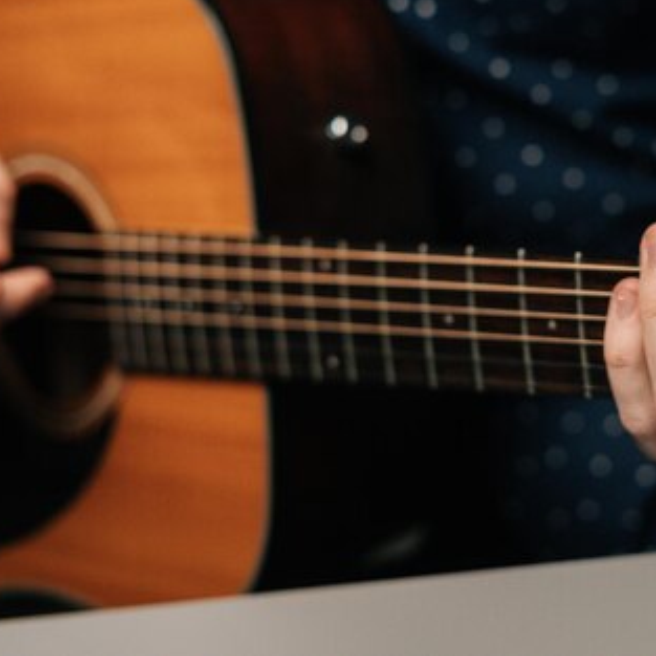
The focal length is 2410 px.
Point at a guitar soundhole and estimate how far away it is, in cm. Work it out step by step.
Position in the image: (45, 334)
Endpoints: (42, 185), (66, 413)
Apparent size = sqrt((66 - 42)**2 + (413 - 185)**2) = 229 px
Physical size ~ 8.5 cm
Distance from the camera = focal length * physical size / apparent size = 2410 * 8.5 / 229 = 89.5 cm
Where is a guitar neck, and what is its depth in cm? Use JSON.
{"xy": [556, 325], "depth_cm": 72.8}
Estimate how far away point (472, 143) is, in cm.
88.2
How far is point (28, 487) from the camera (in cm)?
88.9
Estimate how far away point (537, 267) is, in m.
0.72
